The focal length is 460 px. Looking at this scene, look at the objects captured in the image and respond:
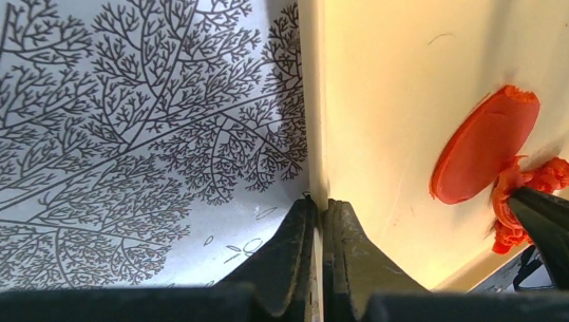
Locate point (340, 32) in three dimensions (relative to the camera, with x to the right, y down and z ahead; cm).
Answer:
(1.4, -3.2, 11.1)

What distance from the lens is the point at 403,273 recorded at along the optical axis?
0.275 ft

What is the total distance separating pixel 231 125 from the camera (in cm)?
11.4

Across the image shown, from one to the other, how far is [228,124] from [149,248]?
4.3 cm

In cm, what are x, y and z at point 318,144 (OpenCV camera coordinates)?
(1.0, -0.5, 12.5)

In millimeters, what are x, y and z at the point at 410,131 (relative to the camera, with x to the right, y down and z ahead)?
(45, -10, 157)

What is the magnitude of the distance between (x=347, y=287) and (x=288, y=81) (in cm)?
5.7

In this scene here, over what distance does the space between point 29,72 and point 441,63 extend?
11.2 centimetres

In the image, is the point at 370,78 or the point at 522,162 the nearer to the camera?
the point at 370,78

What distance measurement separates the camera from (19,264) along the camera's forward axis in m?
0.109

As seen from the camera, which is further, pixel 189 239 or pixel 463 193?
pixel 463 193

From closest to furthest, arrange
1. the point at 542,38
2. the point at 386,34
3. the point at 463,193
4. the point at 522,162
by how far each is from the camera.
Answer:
the point at 386,34, the point at 542,38, the point at 463,193, the point at 522,162

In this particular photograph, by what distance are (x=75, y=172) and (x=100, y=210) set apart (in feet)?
0.046

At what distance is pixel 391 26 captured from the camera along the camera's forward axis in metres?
0.118

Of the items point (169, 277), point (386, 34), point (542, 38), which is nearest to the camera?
point (386, 34)

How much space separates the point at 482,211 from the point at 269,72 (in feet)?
0.623

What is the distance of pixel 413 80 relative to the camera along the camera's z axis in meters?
0.139

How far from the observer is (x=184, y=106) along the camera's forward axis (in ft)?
0.337

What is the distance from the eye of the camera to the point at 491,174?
0.212 metres

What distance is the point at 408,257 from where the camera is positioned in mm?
230

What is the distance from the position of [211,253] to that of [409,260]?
126 mm

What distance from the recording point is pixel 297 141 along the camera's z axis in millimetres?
131

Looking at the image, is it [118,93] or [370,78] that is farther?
[370,78]
